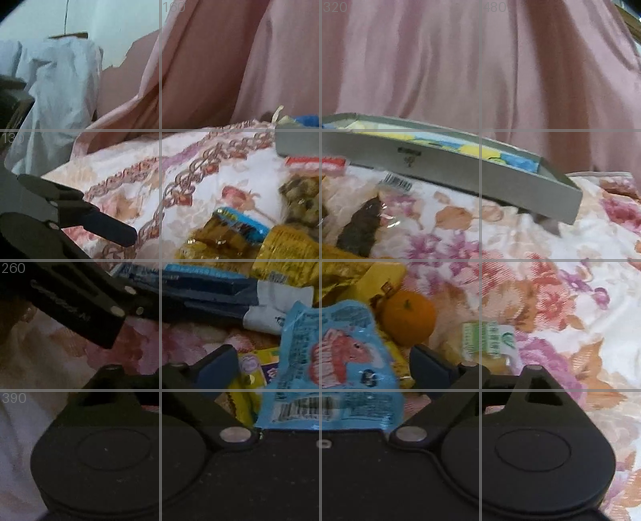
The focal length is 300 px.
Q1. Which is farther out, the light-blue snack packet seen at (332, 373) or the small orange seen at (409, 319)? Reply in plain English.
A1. The small orange is further away.

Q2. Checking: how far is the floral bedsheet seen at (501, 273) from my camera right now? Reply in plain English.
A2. That's 21 cm.

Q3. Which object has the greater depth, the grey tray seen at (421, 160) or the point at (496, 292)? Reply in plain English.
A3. The more distant is the grey tray seen at (421, 160).

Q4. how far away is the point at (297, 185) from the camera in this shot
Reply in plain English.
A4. About 26 cm from the camera.

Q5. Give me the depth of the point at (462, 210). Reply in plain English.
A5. The camera is 25 cm from the point at (462, 210).

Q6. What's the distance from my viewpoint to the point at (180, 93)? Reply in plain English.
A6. Around 51 cm.

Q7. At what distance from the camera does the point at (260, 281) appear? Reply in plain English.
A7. Roughly 20 cm from the viewpoint.

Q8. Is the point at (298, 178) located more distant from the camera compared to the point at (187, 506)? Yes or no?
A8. yes

